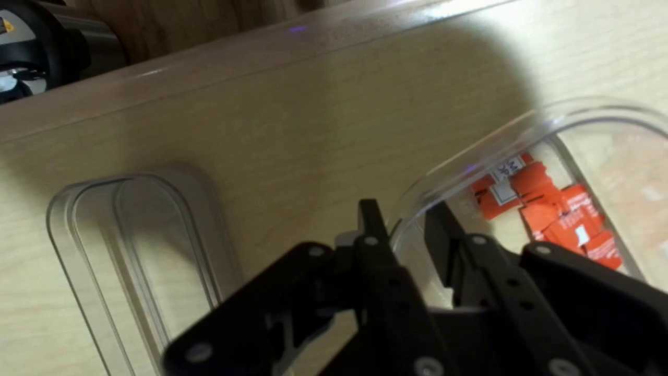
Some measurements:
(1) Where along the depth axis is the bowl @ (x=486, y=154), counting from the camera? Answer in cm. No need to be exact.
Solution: It's about 23 centimeters away.
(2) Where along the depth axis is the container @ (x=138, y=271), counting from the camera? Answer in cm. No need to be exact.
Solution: It's about 28 centimeters away.
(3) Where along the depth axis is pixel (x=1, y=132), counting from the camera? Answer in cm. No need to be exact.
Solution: It's about 26 centimeters away.
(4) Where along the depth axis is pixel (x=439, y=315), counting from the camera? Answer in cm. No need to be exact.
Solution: It's about 10 centimeters away.
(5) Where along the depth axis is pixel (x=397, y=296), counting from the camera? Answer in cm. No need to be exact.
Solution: It's about 9 centimeters away.
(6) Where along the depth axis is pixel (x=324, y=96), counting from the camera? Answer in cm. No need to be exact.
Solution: It's about 23 centimeters away.
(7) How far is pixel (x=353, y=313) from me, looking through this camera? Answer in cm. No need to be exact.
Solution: Roughly 27 centimeters from the viewpoint.
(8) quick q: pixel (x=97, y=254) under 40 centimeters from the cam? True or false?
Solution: true
